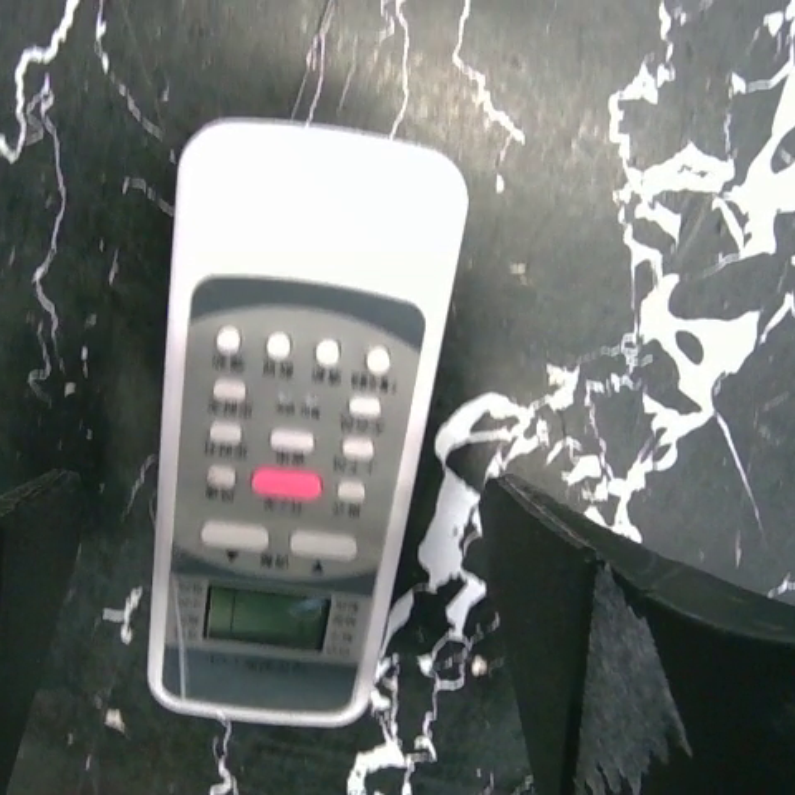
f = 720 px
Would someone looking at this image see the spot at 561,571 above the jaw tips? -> No.
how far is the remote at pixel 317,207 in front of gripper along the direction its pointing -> For the fingertips to be even with the remote at pixel 317,207, the arm must advance 29 millimetres.
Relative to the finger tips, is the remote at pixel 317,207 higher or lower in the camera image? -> In the camera image, the remote at pixel 317,207 appears higher than the finger tips.
